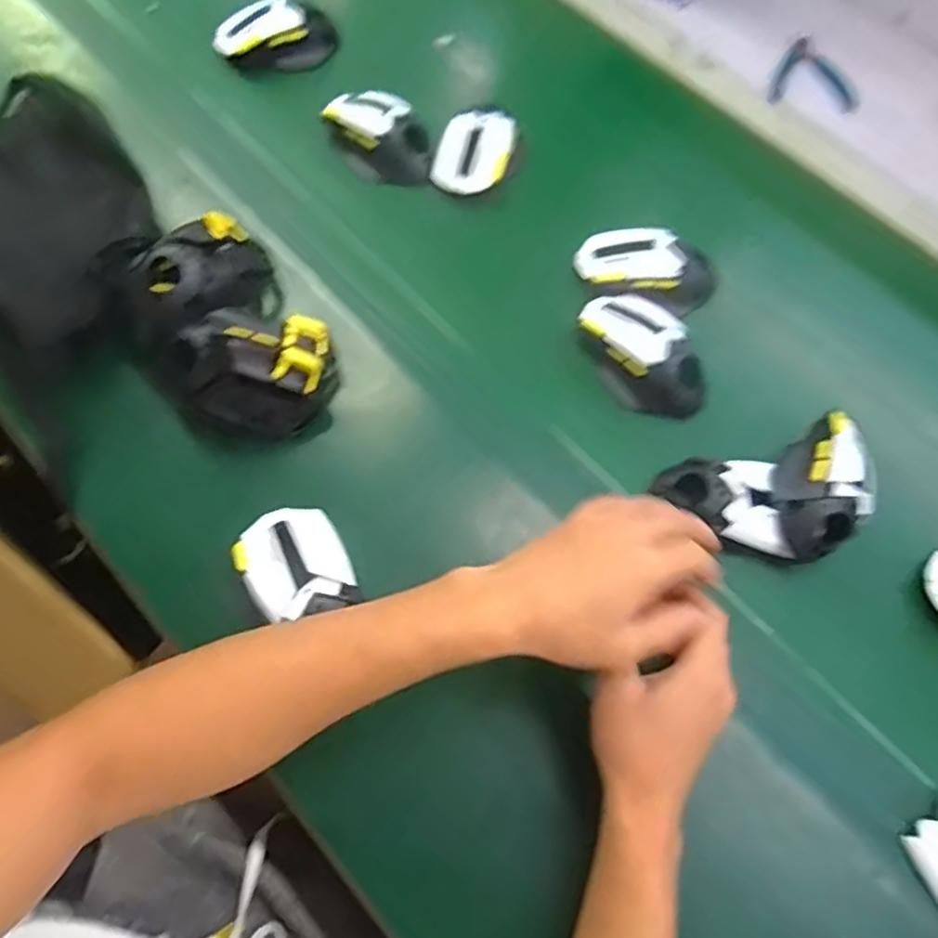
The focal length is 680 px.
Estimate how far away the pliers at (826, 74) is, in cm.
72.5
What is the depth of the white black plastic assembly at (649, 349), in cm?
54.7
